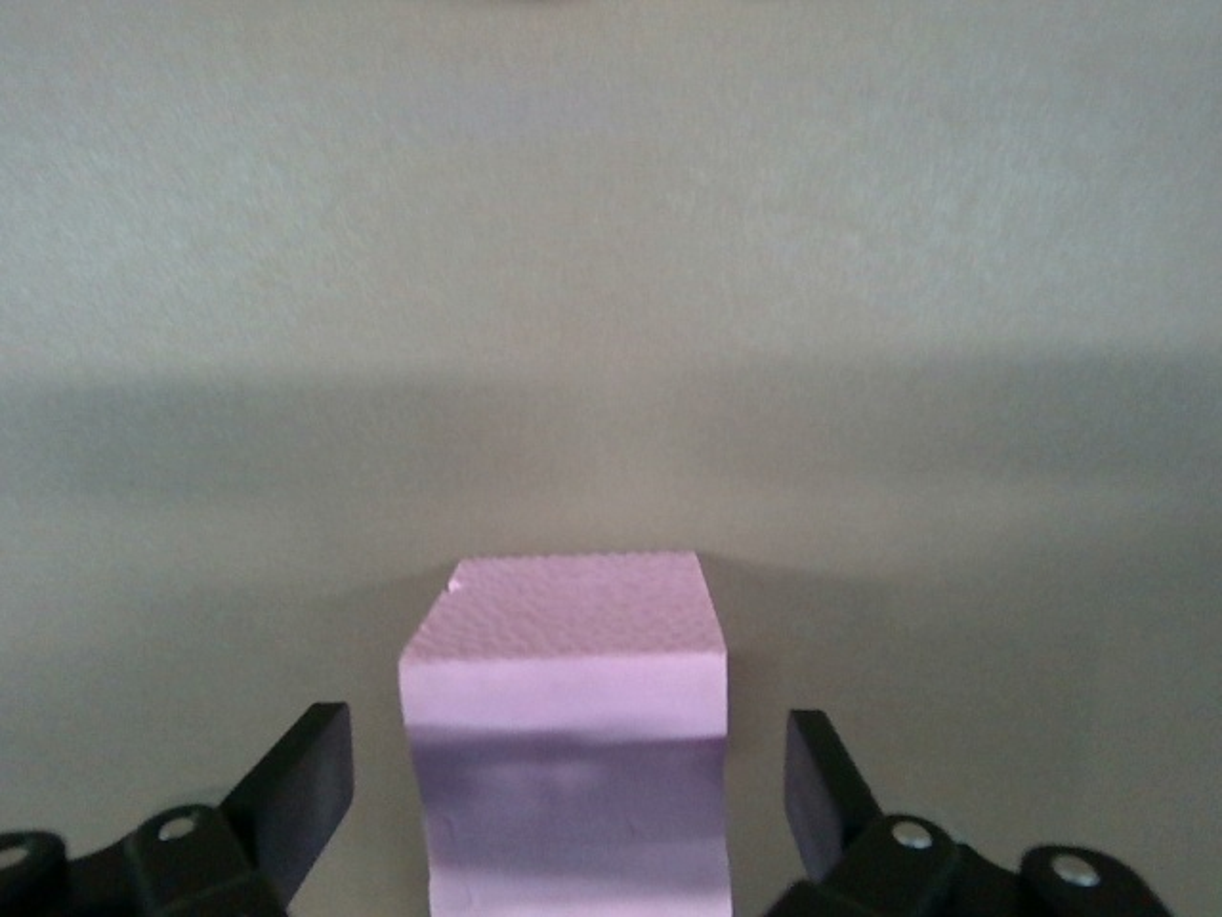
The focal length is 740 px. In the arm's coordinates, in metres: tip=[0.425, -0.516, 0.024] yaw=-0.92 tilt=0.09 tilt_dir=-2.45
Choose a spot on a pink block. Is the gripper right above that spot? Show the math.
Pink block: at (566, 726)
Going straight down, the gripper lands at: (570, 746)
Gap right in the picture ≈ 0.002 m
Gap up in the picture ≈ 0.024 m
Picture right, in the arm's axes = (cos(yaw), sin(yaw)) = (cos(-0.92), sin(-0.92)) = (0.606, -0.796)
Picture up, in the arm's axes = (-sin(yaw), cos(yaw)) = (0.796, 0.606)
Move = gap right * picture right + gap up * picture up = 0.002 * (0.606, -0.796) + 0.024 * (0.796, 0.606) = (0.020, 0.013) m
New position = tip + move = (0.425, -0.516) + (0.020, 0.013) = (0.445, -0.503) m
Length of the move = sqrt(0.020^2 + 0.013^2) = 0.024 m
Lined up (within 0.02 m)? 0.024 >= 0.02, so no
